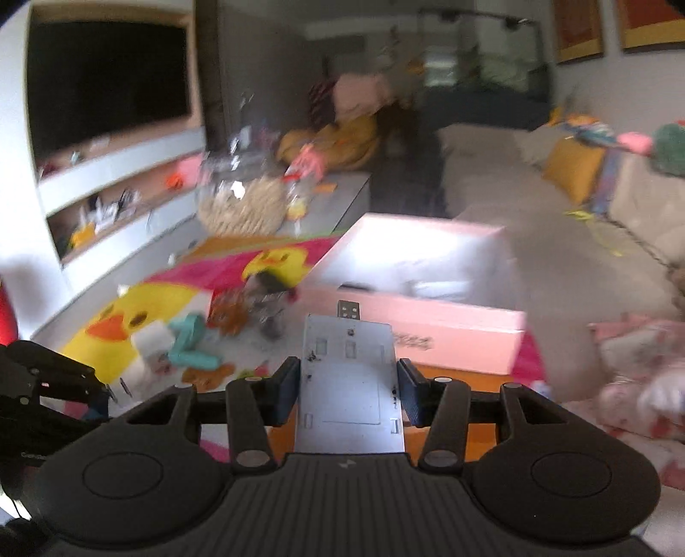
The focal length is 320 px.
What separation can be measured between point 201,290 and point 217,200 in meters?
0.490

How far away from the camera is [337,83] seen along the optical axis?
7.660 ft

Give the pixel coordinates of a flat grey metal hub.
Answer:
[349, 385]

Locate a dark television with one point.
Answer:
(107, 81)

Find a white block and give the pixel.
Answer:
(150, 340)

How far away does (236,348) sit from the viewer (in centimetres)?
31.5

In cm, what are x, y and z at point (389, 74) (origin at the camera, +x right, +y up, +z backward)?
(54.9, 280.5, -348.5)

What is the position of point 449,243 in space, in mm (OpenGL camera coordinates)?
(136, 60, -407)

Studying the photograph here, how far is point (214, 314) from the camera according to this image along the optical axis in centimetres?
32.3

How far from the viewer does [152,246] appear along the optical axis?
2005 mm

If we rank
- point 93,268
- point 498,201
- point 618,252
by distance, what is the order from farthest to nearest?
point 93,268 → point 498,201 → point 618,252

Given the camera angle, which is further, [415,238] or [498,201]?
[498,201]

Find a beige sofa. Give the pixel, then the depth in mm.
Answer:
[492,188], 1146 mm

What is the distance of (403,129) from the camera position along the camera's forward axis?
3.597 m

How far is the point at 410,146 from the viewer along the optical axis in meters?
3.665

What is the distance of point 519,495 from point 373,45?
4.593 meters

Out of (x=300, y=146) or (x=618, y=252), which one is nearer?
(x=618, y=252)

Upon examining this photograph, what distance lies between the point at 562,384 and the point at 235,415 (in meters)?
0.405

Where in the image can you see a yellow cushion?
[572,167]

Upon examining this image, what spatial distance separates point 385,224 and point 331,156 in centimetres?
184.9

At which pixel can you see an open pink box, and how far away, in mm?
[428,334], 260 mm

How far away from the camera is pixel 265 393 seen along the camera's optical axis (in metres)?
0.093

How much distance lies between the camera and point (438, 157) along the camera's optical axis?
6.837 ft
